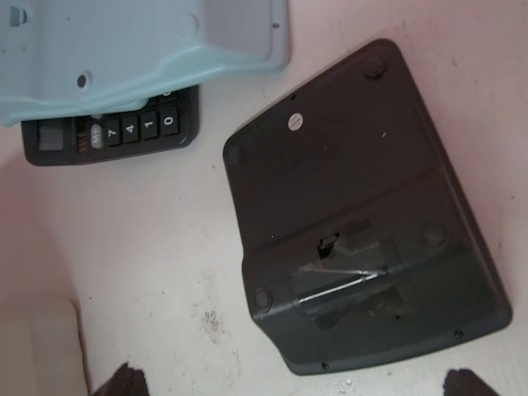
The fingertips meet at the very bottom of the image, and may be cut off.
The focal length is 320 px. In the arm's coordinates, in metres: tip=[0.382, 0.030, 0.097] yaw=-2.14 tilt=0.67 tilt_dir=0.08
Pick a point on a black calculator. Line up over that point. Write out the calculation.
Black calculator: at (358, 219)
Spot straight below the gripper: (361, 325)
Offset right in the picture ~ 0.001 m
Offset up in the picture ~ 0.048 m
Picture right, in the arm's axes = (cos(yaw), sin(yaw)) = (cos(-2.14), sin(-2.14)) = (-0.539, -0.842)
Picture up, in the arm's axes = (-sin(yaw), cos(yaw)) = (0.842, -0.539)
Move = offset right * picture right + offset up * picture up = 0.001 * (-0.539, -0.842) + 0.048 * (0.842, -0.539) = (0.040, -0.027) m
Target = tip + move = (0.382, 0.030) + (0.040, -0.027) = (0.422, 0.003) m
Distance to move = sqrt(0.040**2 + (-0.027)**2) = 0.048 m
Already lined up (within 0.02 m)? 0.048 >= 0.02, so no
